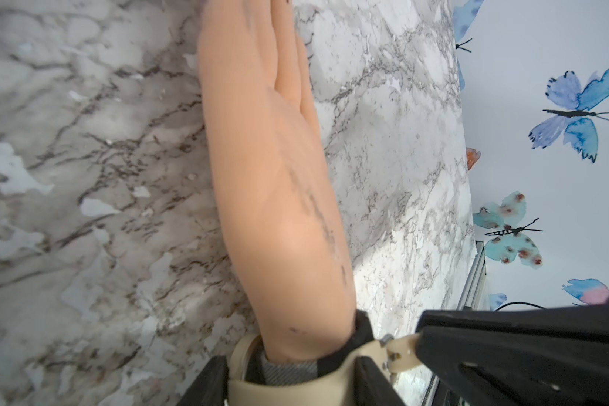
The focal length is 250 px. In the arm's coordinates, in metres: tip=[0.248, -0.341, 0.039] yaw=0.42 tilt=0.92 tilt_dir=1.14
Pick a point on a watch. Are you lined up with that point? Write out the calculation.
Watch: pixel (285, 400)
Going straight down, the gripper lands at: (285, 367)
Error right in the image ~ -0.016 m
Error up in the image ~ 0.001 m
Image right, in the arm's axes = (cos(yaw), sin(yaw)) = (cos(0.42), sin(0.42)) = (0.913, 0.408)
Image up, in the arm's axes = (-sin(yaw), cos(yaw)) = (-0.408, 0.913)
Move = error right * image right + error up * image up = -0.016 * (0.913, 0.408) + 0.001 * (-0.408, 0.913) = (-0.015, -0.006) m
Goal = tip + move = (0.248, -0.341) + (-0.015, -0.006) = (0.233, -0.347) m
Length of the move = sqrt((-0.015)**2 + (-0.006)**2) = 0.016 m
Lined up (within 0.02 m)? 0.016 < 0.02, so yes
